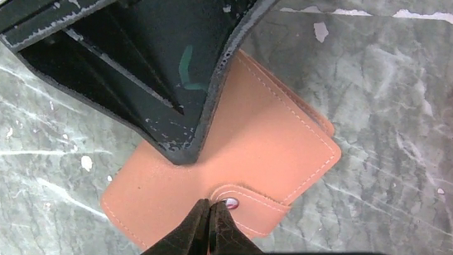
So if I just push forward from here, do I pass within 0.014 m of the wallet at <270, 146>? No.
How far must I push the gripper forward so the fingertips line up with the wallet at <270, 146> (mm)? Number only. 19
